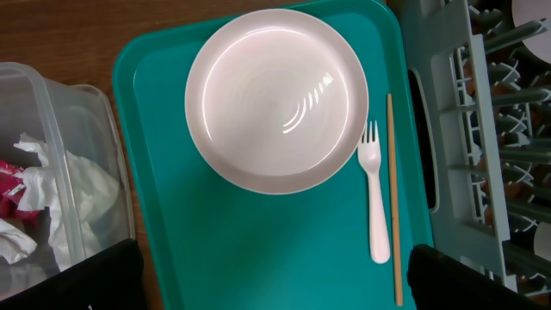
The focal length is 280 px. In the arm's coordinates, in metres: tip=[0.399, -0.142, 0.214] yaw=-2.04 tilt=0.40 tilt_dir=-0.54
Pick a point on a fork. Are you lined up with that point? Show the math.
Fork: at (376, 198)
Spot straight below the gripper: (270, 175)
Error right in the picture ≈ 0.114 m
Error up in the picture ≈ -0.024 m
Picture right, in the arm's axes = (cos(yaw), sin(yaw)) = (cos(-2.04), sin(-2.04)) = (-0.452, -0.892)
Picture up, in the arm's axes = (-sin(yaw), cos(yaw)) = (0.892, -0.452)
Move = error right × picture right + error up × picture up = 0.114 × (-0.452, -0.892) + (-0.024) × (0.892, -0.452) = (-0.073, -0.091) m
Goal = tip + move = (0.399, -0.142) + (-0.073, -0.091) = (0.326, -0.233) m
Length of the move = √((-0.073)² + (-0.091)²) = 0.117 m
Lined up (within 0.02 m)? 0.117 ≥ 0.02, so no
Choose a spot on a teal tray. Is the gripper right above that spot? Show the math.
Teal tray: at (173, 251)
Spot straight below the gripper: (270, 175)
Error right in the picture ≈ -0.109 m
Error up in the picture ≈ -0.086 m
Picture right, in the arm's axes = (cos(yaw), sin(yaw)) = (cos(-2.04), sin(-2.04)) = (-0.452, -0.892)
Picture up, in the arm's axes = (-sin(yaw), cos(yaw)) = (0.892, -0.452)
Move = error right × picture right + error up × picture up = -0.109 × (-0.452, -0.892) + (-0.086) × (0.892, -0.452) = (-0.027, 0.136) m
Goal = tip + move = (0.399, -0.142) + (-0.027, 0.136) = (0.372, -0.006) m
Length of the move = √((-0.027)² + 0.136²) = 0.139 m
Lined up (within 0.02 m)? 0.139 ≥ 0.02, so no
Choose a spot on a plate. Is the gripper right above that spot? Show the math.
Plate: at (277, 99)
Spot straight below the gripper: (270, 175)
Error right in the picture ≈ 0.007 m
Error up in the picture ≈ 0.081 m
Picture right, in the arm's axes = (cos(yaw), sin(yaw)) = (cos(-2.04), sin(-2.04)) = (-0.452, -0.892)
Picture up, in the arm's axes = (-sin(yaw), cos(yaw)) = (0.892, -0.452)
Move = error right × picture right + error up × picture up = 0.007 × (-0.452, -0.892) + 0.081 × (0.892, -0.452) = (0.069, -0.043) m
Goal = tip + move = (0.399, -0.142) + (0.069, -0.043) = (0.468, -0.185) m
Length of the move = √(0.069² + (-0.043)²) = 0.081 m
Lined up (within 0.02 m)? 0.081 ≥ 0.02, so no
